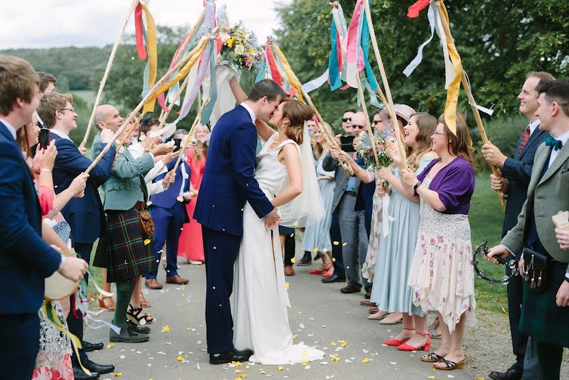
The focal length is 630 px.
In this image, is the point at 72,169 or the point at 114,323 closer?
the point at 72,169

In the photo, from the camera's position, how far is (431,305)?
18.5 feet

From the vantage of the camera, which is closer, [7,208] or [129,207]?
[7,208]

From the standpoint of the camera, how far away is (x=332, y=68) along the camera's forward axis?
7041 mm

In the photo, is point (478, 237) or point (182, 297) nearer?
point (182, 297)

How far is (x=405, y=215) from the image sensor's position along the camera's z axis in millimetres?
6628

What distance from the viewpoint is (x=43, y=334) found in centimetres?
380

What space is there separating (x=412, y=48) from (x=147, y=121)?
8.74 meters

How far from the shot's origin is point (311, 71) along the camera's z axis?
970 inches

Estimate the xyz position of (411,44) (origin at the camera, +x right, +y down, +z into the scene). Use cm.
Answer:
(301, -346, 1486)

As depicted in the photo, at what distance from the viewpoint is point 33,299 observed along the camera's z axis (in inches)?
121

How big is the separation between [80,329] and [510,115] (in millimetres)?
11036

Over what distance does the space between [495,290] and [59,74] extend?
40.9m

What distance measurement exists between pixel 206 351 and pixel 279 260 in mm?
1143

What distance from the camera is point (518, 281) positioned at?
5.43 m

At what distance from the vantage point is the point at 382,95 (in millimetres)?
6012

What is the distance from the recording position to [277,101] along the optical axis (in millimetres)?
5896

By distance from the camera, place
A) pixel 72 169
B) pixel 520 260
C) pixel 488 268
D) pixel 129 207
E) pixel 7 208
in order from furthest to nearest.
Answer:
pixel 488 268 > pixel 129 207 > pixel 72 169 > pixel 520 260 > pixel 7 208

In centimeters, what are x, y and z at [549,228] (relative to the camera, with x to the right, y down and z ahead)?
(164, 24, 388)

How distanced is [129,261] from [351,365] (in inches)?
94.9

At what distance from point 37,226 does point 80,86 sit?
1881 inches

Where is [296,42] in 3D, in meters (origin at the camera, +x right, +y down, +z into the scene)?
(0.54, -6.47, 27.49)

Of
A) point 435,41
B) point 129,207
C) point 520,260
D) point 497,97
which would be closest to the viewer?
point 520,260
